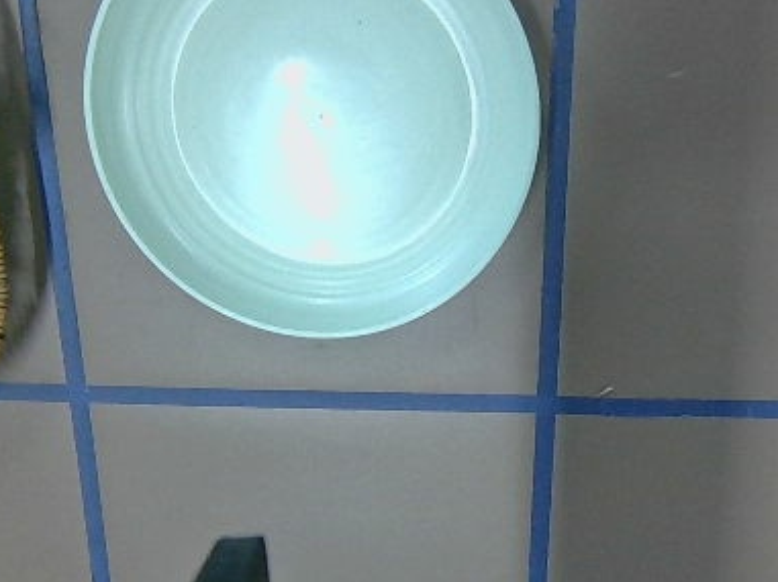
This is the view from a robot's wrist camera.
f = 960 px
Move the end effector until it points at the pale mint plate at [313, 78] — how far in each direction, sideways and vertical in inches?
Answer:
Translate 3.7 inches left and 3.5 inches up.
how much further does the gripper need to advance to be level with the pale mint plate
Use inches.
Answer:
11.4 inches from the fingertips.
